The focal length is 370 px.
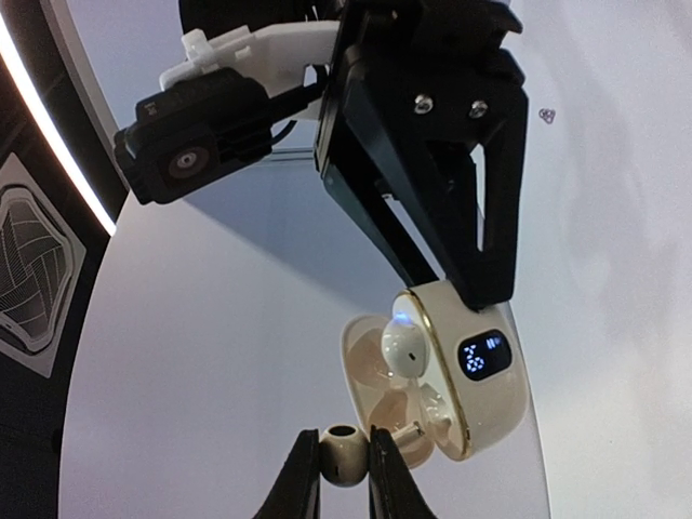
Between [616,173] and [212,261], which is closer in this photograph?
[616,173]

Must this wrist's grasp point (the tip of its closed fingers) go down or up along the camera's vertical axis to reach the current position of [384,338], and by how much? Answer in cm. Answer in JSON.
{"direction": "up", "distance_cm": 2.6}

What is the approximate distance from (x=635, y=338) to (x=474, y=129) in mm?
432

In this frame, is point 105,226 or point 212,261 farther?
point 105,226

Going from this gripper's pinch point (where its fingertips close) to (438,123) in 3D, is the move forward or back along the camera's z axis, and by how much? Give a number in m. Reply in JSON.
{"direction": "forward", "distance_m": 0.018}

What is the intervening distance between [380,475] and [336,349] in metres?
0.620

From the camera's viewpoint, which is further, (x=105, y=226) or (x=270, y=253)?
(x=105, y=226)

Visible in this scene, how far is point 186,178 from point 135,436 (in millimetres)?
667

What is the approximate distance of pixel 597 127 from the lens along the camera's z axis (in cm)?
41.2

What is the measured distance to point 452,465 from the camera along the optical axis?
21.83 inches

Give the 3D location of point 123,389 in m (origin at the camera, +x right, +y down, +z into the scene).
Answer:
(-0.435, 0.268, 0.608)

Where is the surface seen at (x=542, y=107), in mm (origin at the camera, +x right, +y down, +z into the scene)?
(348, -257, 546)

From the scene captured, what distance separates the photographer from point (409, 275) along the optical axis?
12.8 centimetres

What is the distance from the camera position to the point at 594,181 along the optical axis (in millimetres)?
435

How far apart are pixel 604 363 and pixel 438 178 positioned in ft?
1.623

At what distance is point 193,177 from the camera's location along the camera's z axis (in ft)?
0.383

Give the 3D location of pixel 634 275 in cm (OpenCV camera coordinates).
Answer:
(36.6, 2.6, 36.4)

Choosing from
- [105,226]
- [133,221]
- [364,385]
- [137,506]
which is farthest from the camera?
[105,226]

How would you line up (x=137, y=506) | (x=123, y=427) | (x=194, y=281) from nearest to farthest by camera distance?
1. (x=137, y=506)
2. (x=123, y=427)
3. (x=194, y=281)

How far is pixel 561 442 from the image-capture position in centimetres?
49.4

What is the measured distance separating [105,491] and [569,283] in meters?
0.896

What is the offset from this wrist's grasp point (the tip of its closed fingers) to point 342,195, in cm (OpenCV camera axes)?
(-0.1, -7.6, 5.1)

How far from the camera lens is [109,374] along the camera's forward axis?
62.2 centimetres

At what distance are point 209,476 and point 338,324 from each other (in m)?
0.379

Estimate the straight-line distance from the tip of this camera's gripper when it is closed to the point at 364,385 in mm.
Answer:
26

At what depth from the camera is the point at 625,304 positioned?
1.245ft

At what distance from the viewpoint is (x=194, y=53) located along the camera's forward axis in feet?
0.332
